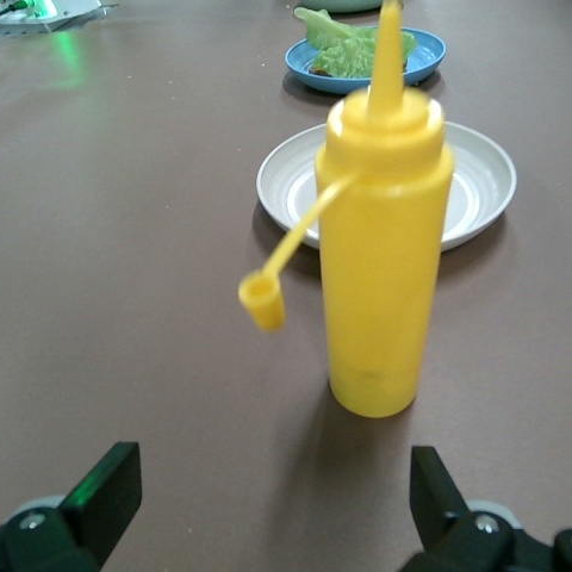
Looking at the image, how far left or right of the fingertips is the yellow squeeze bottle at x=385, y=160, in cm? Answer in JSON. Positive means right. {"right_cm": 3}
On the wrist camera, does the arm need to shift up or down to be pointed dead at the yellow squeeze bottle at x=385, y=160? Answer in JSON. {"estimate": "up"}
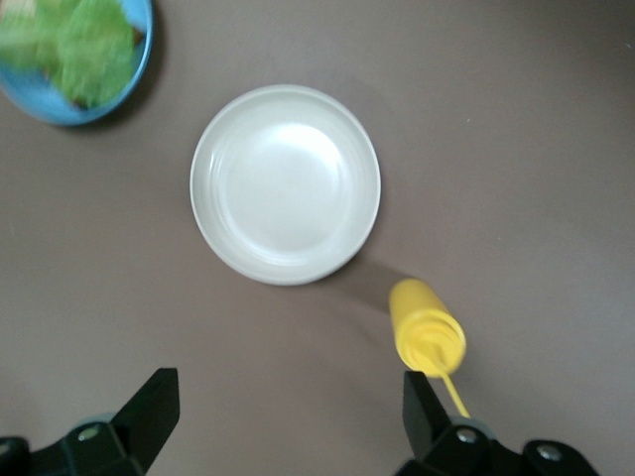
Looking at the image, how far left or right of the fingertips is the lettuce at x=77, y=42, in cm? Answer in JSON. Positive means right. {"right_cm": -23}
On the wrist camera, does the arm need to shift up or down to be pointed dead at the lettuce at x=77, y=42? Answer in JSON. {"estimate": "up"}
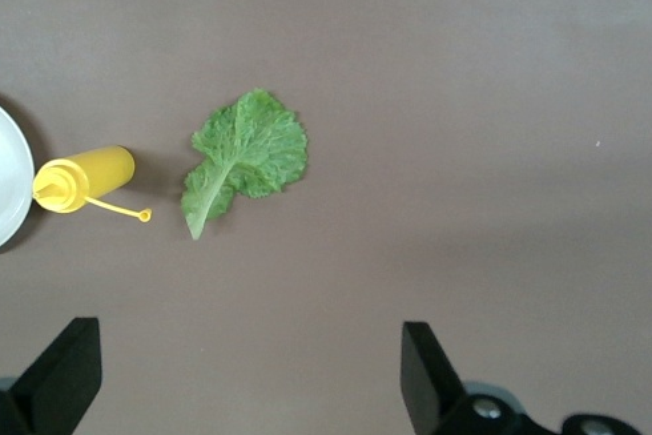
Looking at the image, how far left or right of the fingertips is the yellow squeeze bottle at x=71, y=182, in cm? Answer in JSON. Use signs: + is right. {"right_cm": -17}
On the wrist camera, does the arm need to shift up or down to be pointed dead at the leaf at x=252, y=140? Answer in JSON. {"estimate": "up"}
